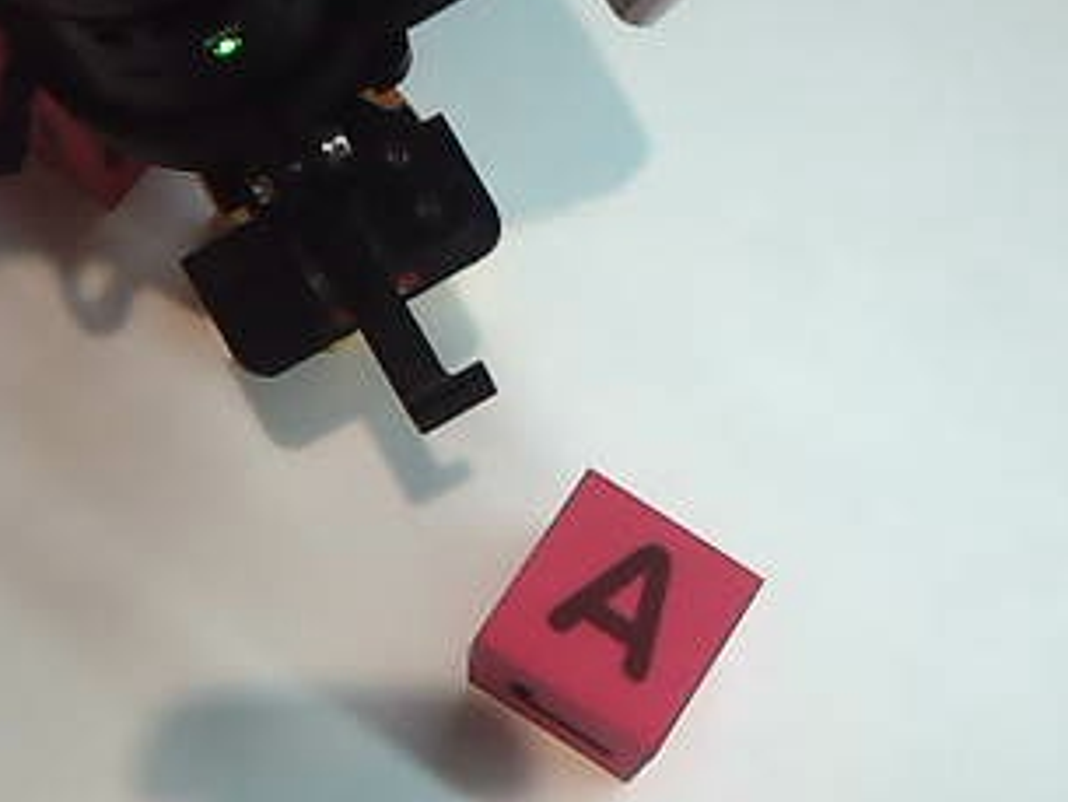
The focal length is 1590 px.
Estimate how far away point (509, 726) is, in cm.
41.5
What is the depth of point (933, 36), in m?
0.476
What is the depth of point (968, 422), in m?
0.450
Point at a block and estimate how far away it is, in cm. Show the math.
Pixel: (625, 604)
Endpoints: (546, 726), (676, 522)
Size in pixels = √((676 − 546)² + (726 − 522)²) = 242 px
Actual size ≈ 5.9 cm
Depth = focal length × actual size ÷ size in pixels = 1590 × 5.9 ÷ 242 = 38.8 cm
